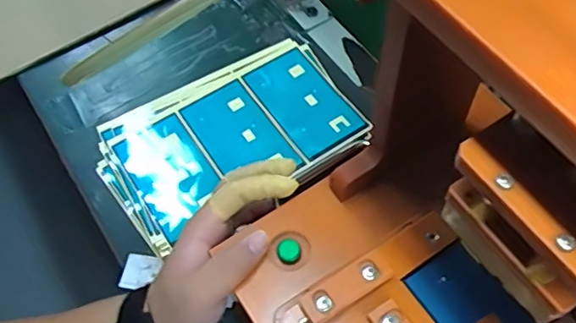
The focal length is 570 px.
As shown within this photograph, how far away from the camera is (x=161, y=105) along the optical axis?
0.58 meters

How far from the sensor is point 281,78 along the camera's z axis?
0.60 m

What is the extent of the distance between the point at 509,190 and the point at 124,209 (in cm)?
40.9

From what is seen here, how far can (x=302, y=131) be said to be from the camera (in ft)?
1.86

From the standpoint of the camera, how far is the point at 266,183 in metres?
0.41

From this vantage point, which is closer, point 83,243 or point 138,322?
point 138,322

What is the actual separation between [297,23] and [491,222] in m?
0.49

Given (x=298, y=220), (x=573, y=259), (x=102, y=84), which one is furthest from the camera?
(x=102, y=84)

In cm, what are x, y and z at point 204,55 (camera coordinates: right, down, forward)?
(-9.7, -12.3, 65.6)

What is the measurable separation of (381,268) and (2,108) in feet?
5.14

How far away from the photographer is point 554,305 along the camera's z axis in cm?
22.0

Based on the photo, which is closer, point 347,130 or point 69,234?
point 347,130

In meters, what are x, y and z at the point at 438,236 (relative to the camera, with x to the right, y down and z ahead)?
(0.098, 0.049, 0.369)

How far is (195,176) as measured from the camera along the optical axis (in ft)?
1.85

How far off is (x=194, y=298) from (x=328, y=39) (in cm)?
39.2

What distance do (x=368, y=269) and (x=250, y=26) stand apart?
0.42m

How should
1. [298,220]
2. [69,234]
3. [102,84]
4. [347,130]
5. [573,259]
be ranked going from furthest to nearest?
[69,234], [102,84], [347,130], [298,220], [573,259]

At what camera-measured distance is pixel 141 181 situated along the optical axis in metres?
0.56

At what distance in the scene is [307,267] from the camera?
40.3 centimetres

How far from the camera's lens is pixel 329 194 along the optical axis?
424mm

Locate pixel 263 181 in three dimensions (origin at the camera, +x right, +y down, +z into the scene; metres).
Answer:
(-0.018, 0.015, 0.416)

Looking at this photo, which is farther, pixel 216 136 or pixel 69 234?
pixel 69 234

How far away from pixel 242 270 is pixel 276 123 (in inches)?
8.65
